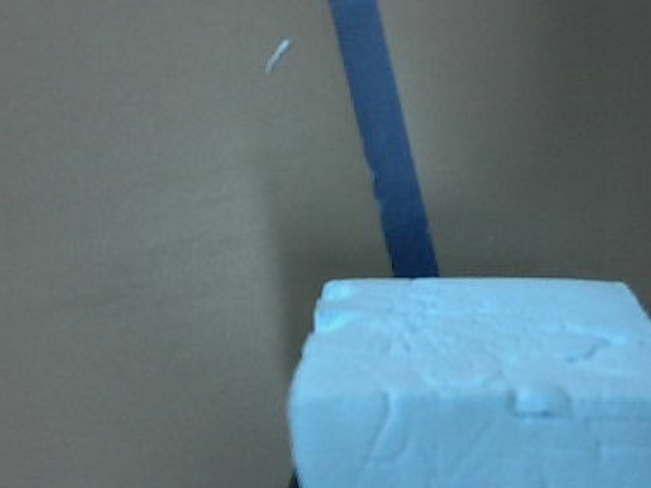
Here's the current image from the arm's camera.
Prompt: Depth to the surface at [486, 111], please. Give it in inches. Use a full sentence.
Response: The surface at [486, 111] sits 6.6 inches from the camera.

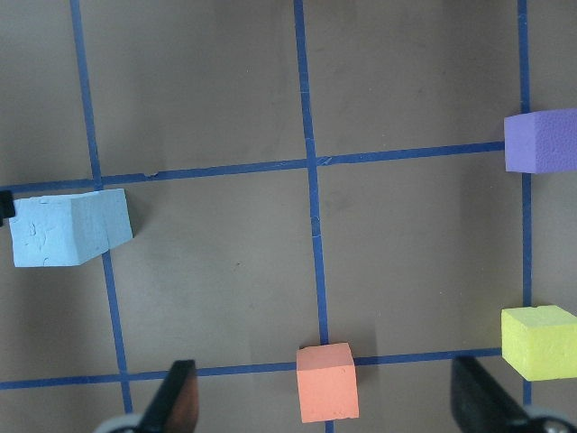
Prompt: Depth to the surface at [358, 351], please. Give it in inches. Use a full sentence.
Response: The surface at [358, 351] sits 19.5 inches from the camera.

